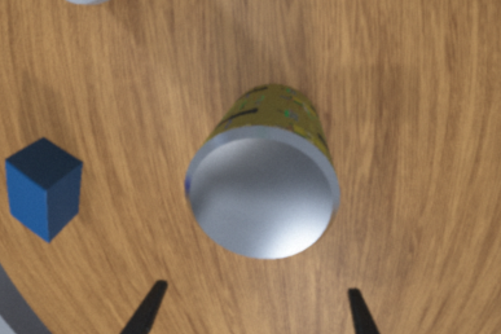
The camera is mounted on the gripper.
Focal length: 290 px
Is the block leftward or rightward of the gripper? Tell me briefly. Going by the photo, left.
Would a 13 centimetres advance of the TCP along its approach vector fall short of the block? no
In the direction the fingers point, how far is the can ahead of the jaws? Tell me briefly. About 1.7 centimetres, forward only.
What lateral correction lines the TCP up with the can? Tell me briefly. 0.6 centimetres to the right.
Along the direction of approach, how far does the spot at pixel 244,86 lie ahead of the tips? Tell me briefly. Roughly 12.8 centimetres.
